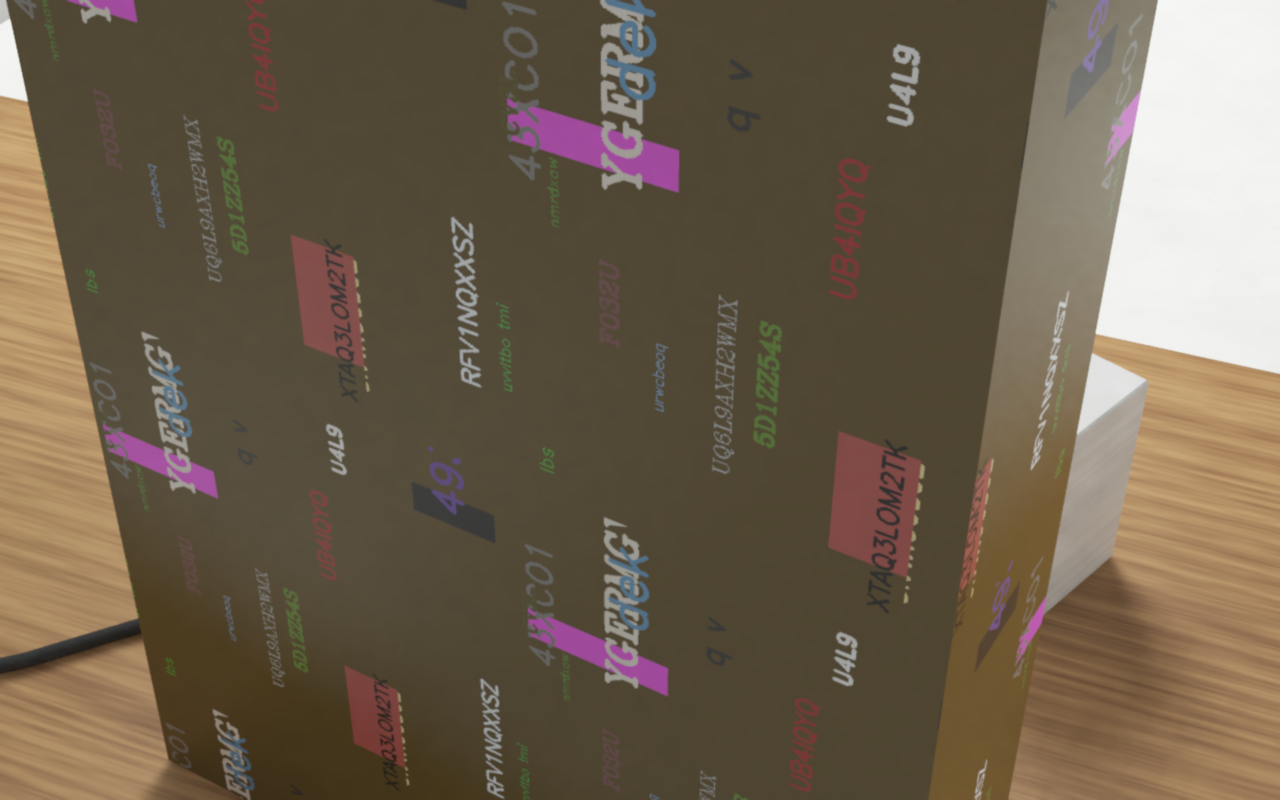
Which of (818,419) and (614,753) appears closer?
(818,419)

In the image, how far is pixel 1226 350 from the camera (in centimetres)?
66.4

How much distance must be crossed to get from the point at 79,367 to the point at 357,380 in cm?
30.4

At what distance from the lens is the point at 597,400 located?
346 millimetres

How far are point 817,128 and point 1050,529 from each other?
0.12m

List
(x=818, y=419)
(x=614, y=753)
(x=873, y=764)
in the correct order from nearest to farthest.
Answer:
(x=818, y=419) → (x=873, y=764) → (x=614, y=753)

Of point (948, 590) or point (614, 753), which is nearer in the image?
point (948, 590)

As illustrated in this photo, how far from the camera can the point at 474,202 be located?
1.102 feet

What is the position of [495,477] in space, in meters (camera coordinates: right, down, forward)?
(-0.029, 0.015, 0.373)

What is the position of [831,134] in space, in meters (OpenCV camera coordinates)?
(0.029, -0.040, 0.288)

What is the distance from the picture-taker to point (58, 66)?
37.7 centimetres

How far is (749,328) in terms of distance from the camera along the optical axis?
0.32 m

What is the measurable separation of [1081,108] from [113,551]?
0.38m

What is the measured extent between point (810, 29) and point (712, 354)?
0.07 metres

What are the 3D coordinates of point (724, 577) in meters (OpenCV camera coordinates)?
(0.016, 0.033, 0.354)

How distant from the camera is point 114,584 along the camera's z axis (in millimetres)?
565

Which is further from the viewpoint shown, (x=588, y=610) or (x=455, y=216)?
(x=588, y=610)

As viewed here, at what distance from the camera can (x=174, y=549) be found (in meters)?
0.45

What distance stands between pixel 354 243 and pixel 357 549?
0.269ft

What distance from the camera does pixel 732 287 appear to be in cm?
31.5

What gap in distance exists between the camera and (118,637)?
0.54 meters

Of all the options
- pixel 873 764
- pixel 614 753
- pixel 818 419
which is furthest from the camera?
pixel 614 753
